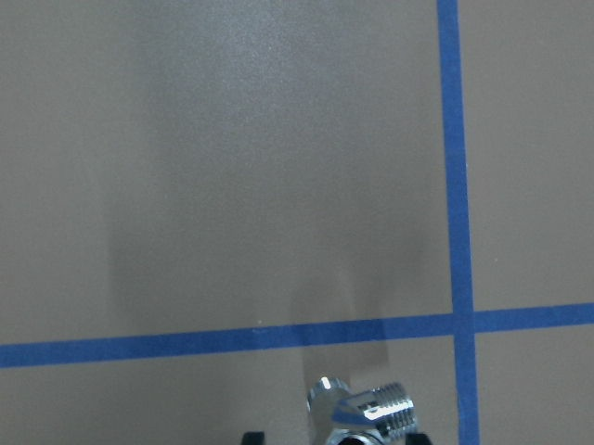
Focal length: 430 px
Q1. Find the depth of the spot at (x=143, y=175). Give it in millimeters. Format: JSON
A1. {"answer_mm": 187}

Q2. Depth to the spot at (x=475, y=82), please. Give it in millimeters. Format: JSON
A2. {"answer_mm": 199}

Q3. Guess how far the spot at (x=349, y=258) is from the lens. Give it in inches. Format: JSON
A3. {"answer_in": 7.6}

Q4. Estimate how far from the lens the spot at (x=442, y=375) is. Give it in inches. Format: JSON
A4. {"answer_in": 7.8}

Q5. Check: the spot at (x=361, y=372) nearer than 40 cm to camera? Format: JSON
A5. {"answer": true}

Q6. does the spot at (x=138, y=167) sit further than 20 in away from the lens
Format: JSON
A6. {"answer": false}

